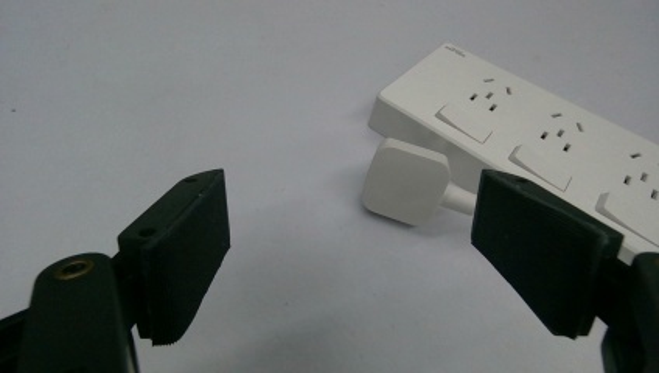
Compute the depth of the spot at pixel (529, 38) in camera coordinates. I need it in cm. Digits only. 29.2
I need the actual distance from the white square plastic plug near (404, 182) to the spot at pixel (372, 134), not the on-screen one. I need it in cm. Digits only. 6.0
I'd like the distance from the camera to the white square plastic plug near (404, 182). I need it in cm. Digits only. 15.5
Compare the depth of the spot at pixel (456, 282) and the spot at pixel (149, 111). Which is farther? spot at pixel (149, 111)
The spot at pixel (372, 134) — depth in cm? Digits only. 20.6
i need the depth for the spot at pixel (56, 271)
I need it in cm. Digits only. 6.3
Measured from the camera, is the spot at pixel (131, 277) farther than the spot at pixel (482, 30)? no
